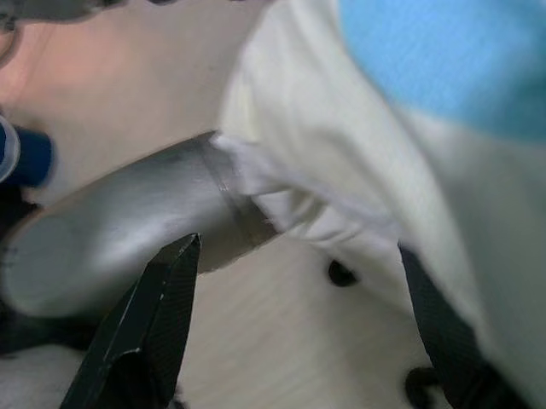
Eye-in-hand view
is the spot at pixel (494, 362) nearer to camera compared to the silver arm segment near (119, 246)
A. Yes
B. No
-> A
is the spot at pixel (475, 37) nearer to camera compared to the spot at pixel (170, 256)
A. No
B. Yes
-> B
is the spot at pixel (247, 199) nearer to camera compared to the spot at pixel (422, 305)
A. No
B. Yes
-> A
is the spot at pixel (155, 231) nearer to camera compared to the spot at pixel (444, 134)
A. Yes
B. No
-> B
